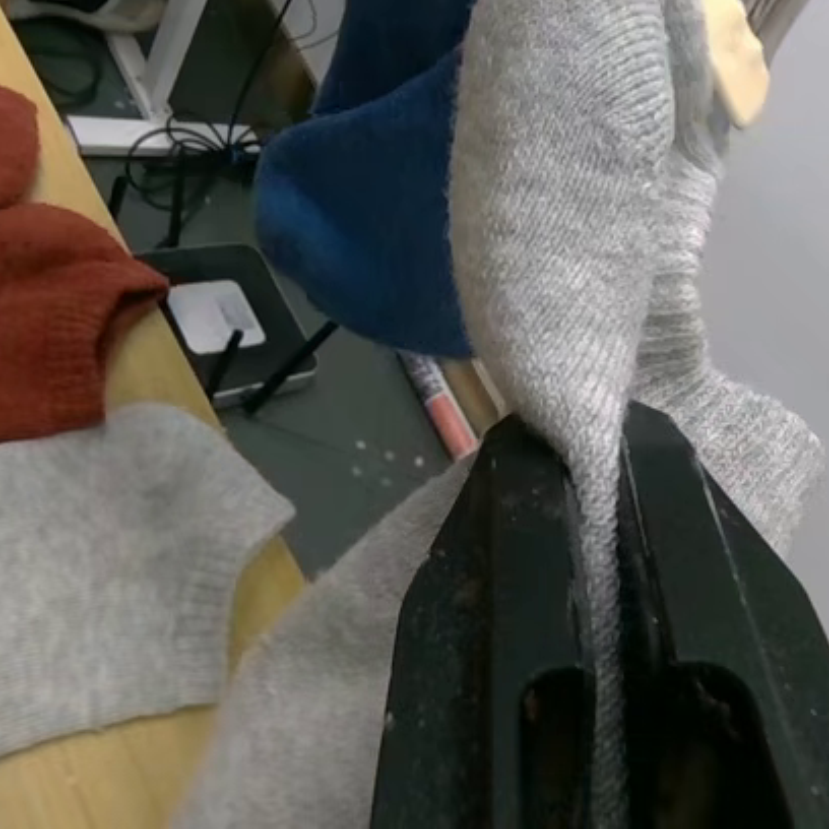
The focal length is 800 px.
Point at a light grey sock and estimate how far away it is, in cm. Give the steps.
Position in the image: (43, 584)
Endpoints: (23, 441), (87, 729)
Span in the image = sqrt((87 - 23)^2 + (729 - 441)^2) = 295 px
Actual span: about 8.1 cm
Depth = focal length * actual span / span in the image = 800 * 8.1 / 295 = 22.0 cm
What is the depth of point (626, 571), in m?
0.070
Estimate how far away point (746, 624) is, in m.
0.062
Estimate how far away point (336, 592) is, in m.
0.106
